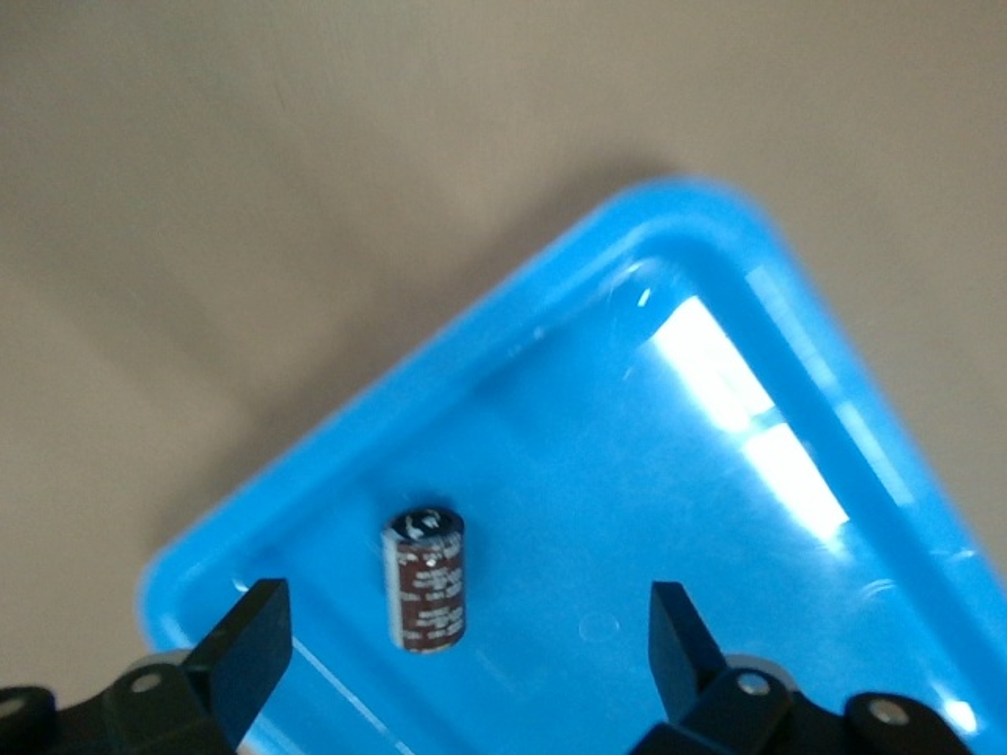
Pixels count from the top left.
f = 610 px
Before I pick it up, is the dark brown electrolytic capacitor wider than 0.06 metres?
a. No
b. Yes
a
What's the as-the-crow-flies distance from the dark brown electrolytic capacitor located at (427, 578) to the blue tray located at (660, 456)?
a. 0.055 metres
b. 0.094 metres
c. 0.019 metres
d. 0.032 metres
b
How long is the dark brown electrolytic capacitor in actual size?
a. 0.052 metres
b. 0.030 metres
c. 0.089 metres
d. 0.152 metres
a
